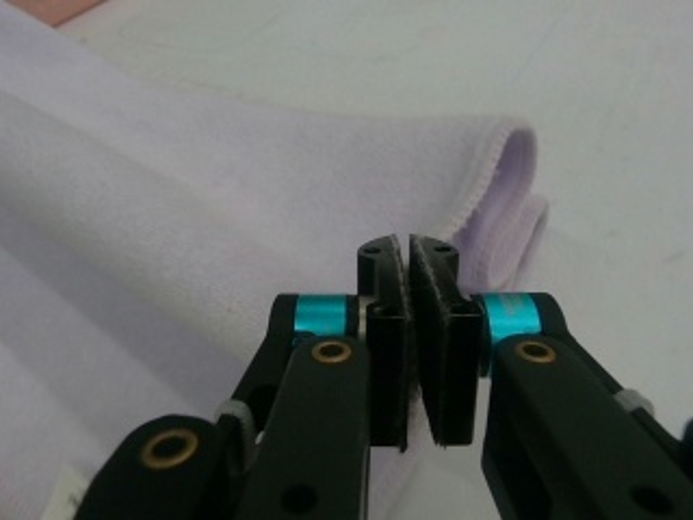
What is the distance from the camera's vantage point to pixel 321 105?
27.9 cm

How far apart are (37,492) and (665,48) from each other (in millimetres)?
353

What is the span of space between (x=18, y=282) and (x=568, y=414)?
226 millimetres

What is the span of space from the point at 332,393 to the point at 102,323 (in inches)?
6.22

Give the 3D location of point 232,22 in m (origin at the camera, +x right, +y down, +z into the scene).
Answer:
(-0.092, -0.192, 0.380)

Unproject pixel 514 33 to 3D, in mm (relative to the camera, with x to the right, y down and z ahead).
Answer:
(105, -142, 291)

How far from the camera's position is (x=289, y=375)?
2.56 inches

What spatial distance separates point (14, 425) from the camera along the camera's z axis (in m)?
0.178

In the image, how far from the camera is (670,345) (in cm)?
15.2

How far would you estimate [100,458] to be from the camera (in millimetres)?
163

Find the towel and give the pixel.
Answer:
(167,217)

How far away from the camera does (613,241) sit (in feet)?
0.595

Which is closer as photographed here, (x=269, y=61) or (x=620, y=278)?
(x=620, y=278)

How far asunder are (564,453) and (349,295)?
0.045 metres

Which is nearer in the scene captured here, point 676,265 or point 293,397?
point 293,397

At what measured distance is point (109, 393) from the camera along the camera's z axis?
0.587ft

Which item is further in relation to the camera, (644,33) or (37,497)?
(644,33)

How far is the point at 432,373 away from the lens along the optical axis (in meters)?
0.084
